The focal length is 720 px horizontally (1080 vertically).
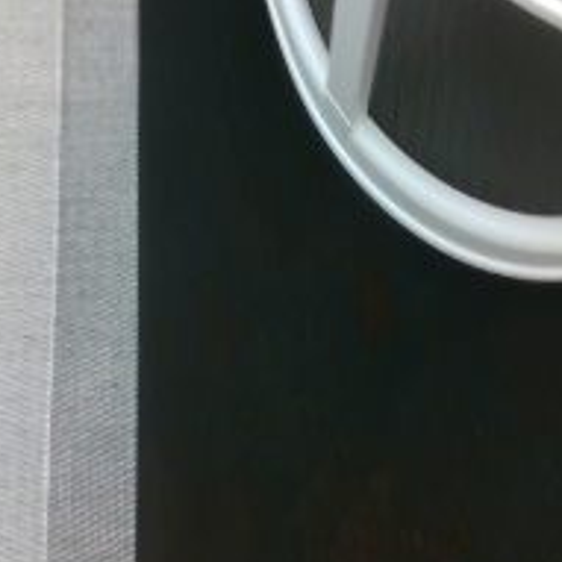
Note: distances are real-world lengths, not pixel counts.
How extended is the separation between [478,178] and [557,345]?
0.233 feet

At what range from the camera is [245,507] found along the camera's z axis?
356 millimetres

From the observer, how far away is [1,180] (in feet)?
1.27

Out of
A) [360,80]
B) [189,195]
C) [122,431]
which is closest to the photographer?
[360,80]

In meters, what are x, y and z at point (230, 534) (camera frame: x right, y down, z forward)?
(-0.024, 0.082, 0.354)

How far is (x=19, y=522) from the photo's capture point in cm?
35.4

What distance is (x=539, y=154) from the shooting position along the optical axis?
1.257 feet

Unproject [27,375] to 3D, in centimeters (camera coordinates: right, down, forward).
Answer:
(-12.7, 3.1, 36.8)

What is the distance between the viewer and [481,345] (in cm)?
37.5

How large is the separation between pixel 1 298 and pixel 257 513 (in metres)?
0.15

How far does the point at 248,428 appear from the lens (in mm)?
364

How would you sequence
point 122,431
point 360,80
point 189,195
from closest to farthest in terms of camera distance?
point 360,80, point 122,431, point 189,195

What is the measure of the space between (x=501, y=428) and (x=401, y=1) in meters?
0.16

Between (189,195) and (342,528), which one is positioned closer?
(342,528)

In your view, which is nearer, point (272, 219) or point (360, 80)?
point (360, 80)

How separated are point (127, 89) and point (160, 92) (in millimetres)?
18

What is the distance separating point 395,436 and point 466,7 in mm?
160

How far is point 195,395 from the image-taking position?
36.7 centimetres

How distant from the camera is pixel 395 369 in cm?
37.2

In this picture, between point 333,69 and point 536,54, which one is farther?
point 536,54

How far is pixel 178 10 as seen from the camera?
1.350ft

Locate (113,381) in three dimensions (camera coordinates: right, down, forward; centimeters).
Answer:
(-8.5, 3.4, 36.8)

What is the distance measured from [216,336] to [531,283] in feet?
0.55
